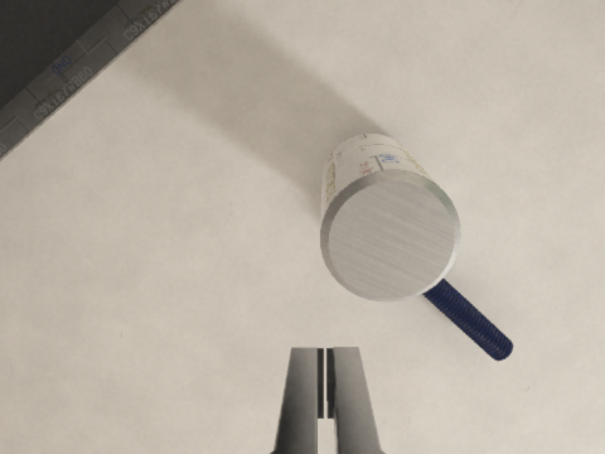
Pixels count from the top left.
[request] Say the move that gets the fingers lined up with point 250,415.
A) right 61 mm / down 203 mm
B) left 61 mm / up 203 mm
C) right 61 mm / up 203 mm
D) left 61 mm / down 203 mm
[reply] D
[request] Horizontal alignment with the can at 385,221 requires moving which way, left or right?
A) left
B) right
[reply] B
[request] wrist camera vertical offset from the gripper's centerline to the can at 385,221
[reply] up 18 mm
[request] How far does the hand need to go straight ahead to be even with the can at 385,221?
A) 78 mm
B) 139 mm
[reply] A
